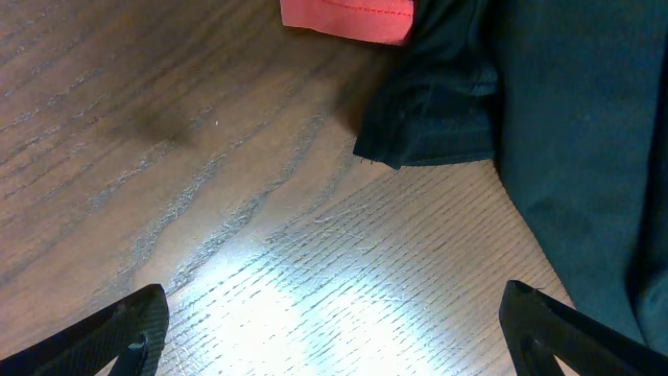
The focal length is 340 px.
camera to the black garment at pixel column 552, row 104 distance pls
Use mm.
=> Somewhere near 152mm.
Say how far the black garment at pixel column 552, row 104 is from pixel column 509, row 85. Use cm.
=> My estimate is 2.5cm.
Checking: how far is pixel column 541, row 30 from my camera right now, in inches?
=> 5.4in.
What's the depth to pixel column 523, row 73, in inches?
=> It's roughly 5.6in from the lens.
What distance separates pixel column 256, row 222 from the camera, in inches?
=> Roughly 6.4in.
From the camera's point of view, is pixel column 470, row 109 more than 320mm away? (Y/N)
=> N
